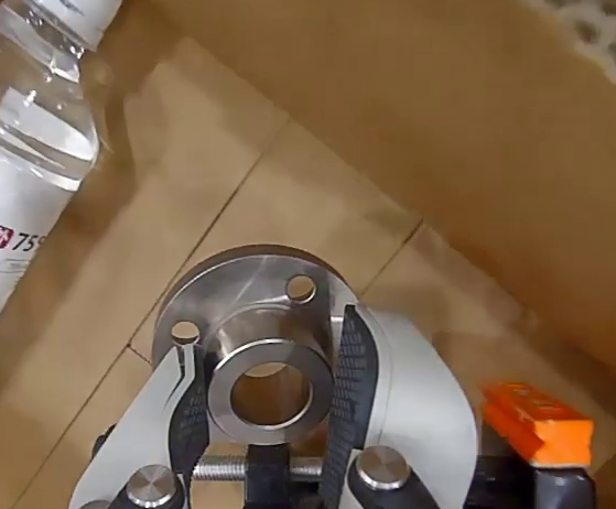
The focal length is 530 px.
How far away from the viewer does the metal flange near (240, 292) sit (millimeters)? Approx. 146 millimetres
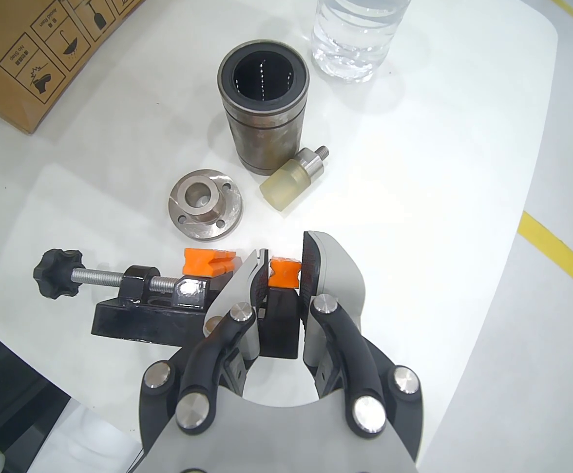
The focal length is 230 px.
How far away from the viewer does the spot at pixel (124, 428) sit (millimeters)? Approx. 157 millimetres
